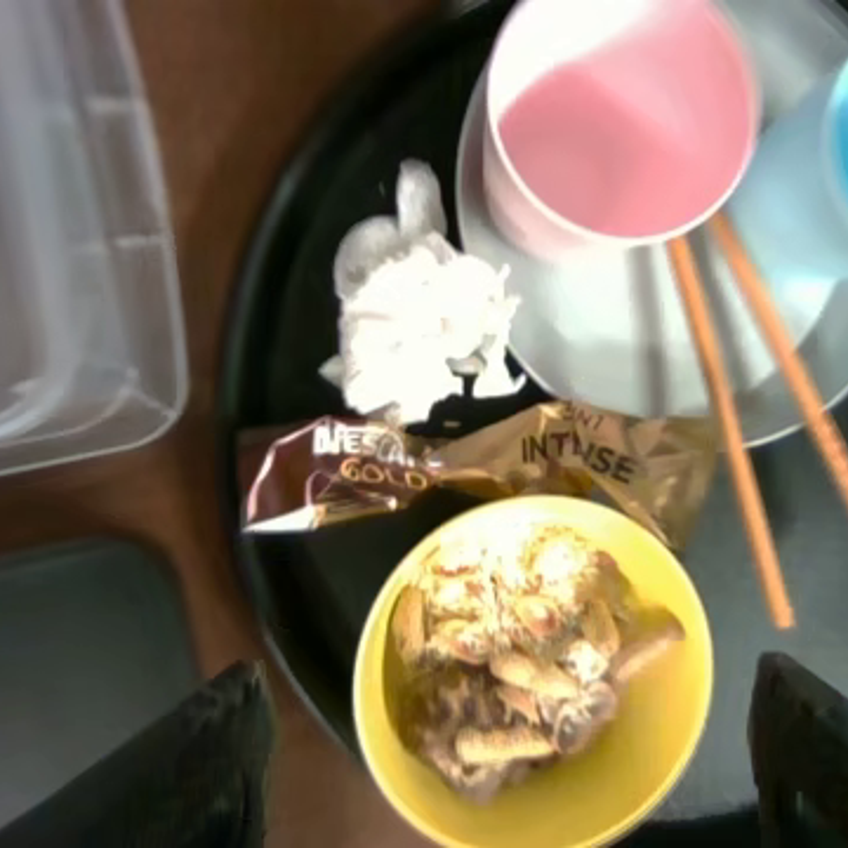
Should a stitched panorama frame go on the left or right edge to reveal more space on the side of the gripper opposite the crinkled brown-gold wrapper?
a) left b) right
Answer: b) right
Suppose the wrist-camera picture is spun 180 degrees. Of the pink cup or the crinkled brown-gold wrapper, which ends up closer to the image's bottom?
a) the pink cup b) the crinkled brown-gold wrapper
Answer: a) the pink cup
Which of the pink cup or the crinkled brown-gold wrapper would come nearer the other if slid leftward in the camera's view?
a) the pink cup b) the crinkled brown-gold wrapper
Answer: a) the pink cup
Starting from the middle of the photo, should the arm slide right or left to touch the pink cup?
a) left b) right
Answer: b) right
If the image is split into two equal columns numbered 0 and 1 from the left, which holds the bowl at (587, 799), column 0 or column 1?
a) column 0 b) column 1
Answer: b) column 1
